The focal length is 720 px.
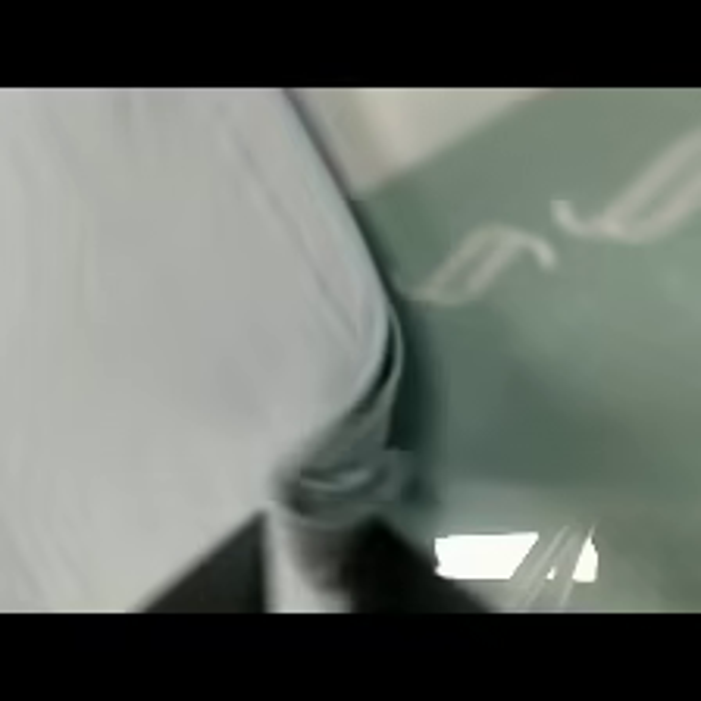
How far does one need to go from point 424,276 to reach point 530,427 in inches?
1.52

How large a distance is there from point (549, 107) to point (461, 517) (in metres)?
0.10

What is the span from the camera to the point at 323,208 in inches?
6.06

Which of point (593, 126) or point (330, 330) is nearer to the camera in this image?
point (593, 126)

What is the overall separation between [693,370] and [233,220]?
102mm

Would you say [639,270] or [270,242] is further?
[270,242]

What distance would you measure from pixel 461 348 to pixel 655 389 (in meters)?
0.04

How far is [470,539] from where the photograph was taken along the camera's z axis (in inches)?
6.95

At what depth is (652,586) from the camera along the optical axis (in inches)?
5.90

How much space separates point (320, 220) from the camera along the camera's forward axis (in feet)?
0.51

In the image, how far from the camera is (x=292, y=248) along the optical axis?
0.16 meters

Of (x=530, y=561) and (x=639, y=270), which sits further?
(x=530, y=561)

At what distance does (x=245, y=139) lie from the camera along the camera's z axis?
0.517ft

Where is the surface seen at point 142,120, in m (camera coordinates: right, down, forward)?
(-0.039, -0.066, 0.175)

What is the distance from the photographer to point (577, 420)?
142mm

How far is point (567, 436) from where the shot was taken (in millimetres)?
145

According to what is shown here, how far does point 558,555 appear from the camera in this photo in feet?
0.53

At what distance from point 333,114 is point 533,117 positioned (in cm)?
4.2

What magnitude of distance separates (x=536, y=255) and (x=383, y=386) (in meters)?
0.05

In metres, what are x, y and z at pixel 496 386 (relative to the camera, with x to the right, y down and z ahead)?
(0.040, -0.001, 0.151)

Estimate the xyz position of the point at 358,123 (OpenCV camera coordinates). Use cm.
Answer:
(1.1, -5.2, 14.0)
